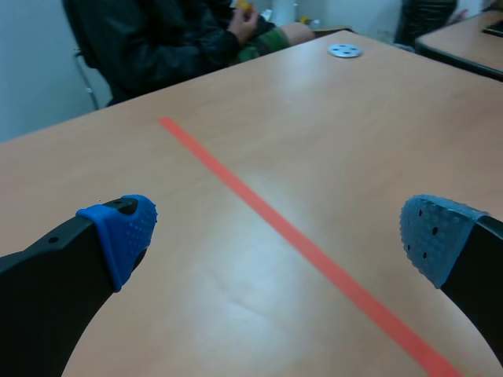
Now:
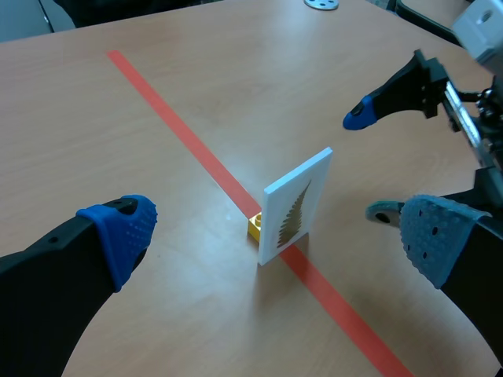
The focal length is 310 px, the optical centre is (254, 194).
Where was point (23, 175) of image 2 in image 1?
hidden
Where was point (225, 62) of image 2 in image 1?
[266, 117]
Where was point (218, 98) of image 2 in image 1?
[265, 152]
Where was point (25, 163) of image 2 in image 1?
hidden
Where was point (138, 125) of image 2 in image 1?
[197, 185]
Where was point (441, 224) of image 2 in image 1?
on the gripper
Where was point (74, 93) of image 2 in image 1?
[134, 161]
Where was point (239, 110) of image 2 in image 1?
[287, 161]
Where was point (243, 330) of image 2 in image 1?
out of view
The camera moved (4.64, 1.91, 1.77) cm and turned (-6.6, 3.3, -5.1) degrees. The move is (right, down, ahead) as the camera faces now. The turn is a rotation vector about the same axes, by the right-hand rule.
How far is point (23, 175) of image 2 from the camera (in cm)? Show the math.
In image 1: hidden, so can't triangulate
Estimated depth: about 30.9 cm
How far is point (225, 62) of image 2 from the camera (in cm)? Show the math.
In image 1: (266, 117)
Lens distortion: small
Corrected for the turn = (266, 117) rotated by (6.6, -3.3, 5.1) degrees = (257, 79)
Disparity in x = 257 - 225 = 32 px
Pixels from centre = 257 - 254 = 3 px
Depth = (focal length * move right - pixels from centre * move ahead) / disparity = (310 * 4.64 - 3 * 1.77) / 32 = (1438.4 - 5.31) / 32 = 1433.09 / 32 = 44.8 cm
